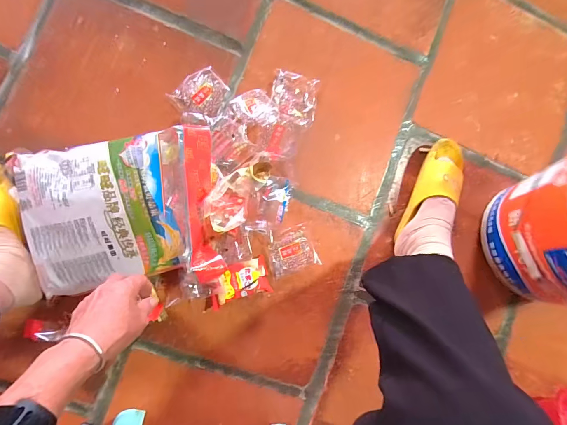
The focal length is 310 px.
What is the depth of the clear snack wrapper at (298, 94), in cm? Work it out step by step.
Edge pixels: (303, 75), (291, 120)
Real size ≈ 8.8 cm
Size in the image = √((303 − 291)² + (120 − 75)²) = 47 px
Depth = focal length × real size / size in the image = 310 × 8.8 / 47 = 58.0 cm
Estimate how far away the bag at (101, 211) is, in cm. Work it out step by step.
Edge pixels: (20, 219), (210, 187)
Real size ≈ 30.8 cm
Size in the image = √((210 − 20)² + (219 − 187)²) = 193 px
Depth = focal length × real size / size in the image = 310 × 30.8 / 193 = 49.5 cm
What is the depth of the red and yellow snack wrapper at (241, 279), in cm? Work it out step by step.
Edge pixels: (211, 296), (268, 279)
Real size ≈ 10.5 cm
Size in the image = √((268 − 211)² + (296 − 279)²) = 59 px
Depth = focal length × real size / size in the image = 310 × 10.5 / 59 = 55.2 cm
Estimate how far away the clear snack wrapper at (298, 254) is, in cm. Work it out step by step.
Edge pixels: (269, 265), (315, 250)
Real size ≈ 9.1 cm
Size in the image = √((315 − 269)² + (265 − 250)²) = 48 px
Depth = focal length × real size / size in the image = 310 × 9.1 / 48 = 58.8 cm
